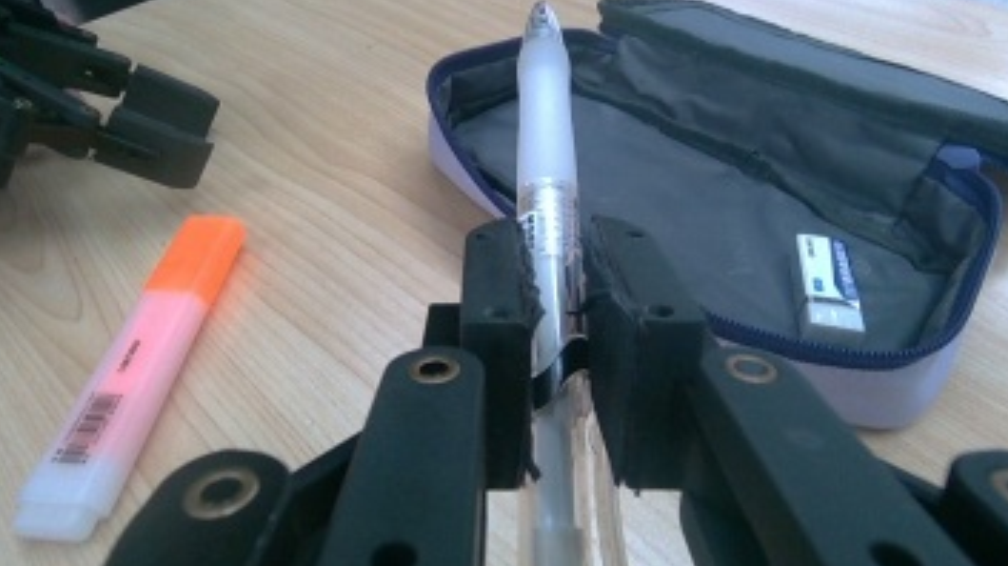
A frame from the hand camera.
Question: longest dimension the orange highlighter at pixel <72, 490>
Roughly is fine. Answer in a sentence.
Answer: Along its longest axis, the orange highlighter at pixel <72, 490> measures 12 cm.

